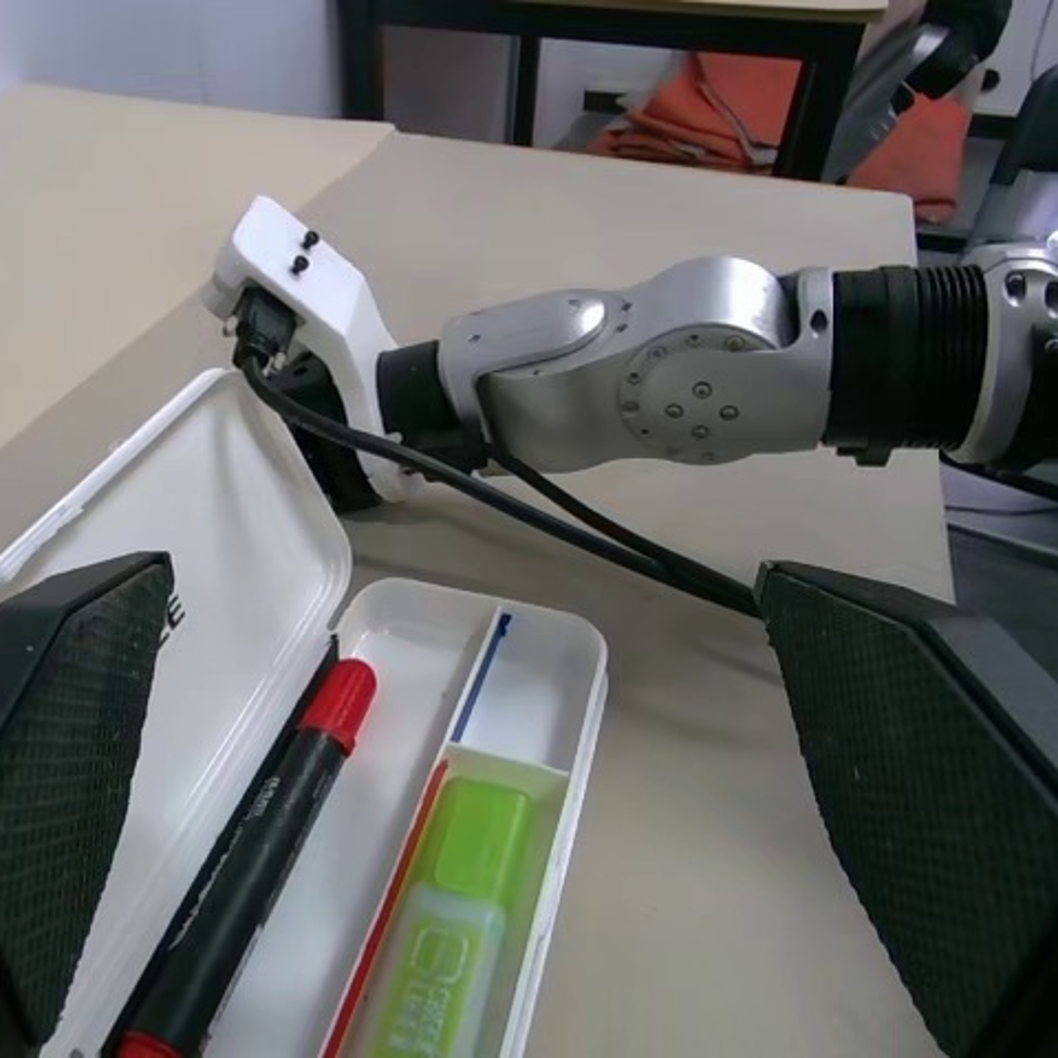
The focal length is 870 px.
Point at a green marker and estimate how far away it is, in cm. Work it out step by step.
Location: (461, 887)
Endpoints: (395, 911), (501, 940)
Span in pixels = √((501 - 395)² + (940 - 911)²) = 110 px
Real span ≈ 2.7 cm
Distance from the camera = focal length × real span / span in pixels = 870 × 2.7 / 110 = 21.4 cm
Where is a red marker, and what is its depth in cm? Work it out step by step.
Location: (201, 964)
Endpoints: (228, 853), (283, 880)
Span in pixels = √((283 - 228)² + (880 - 853)²) = 61 px
Real span ≈ 1.6 cm
Distance from the camera = focal length × real span / span in pixels = 870 × 1.6 / 61 = 22.8 cm
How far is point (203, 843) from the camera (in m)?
0.231
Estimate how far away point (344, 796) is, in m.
0.256
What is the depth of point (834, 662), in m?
0.086
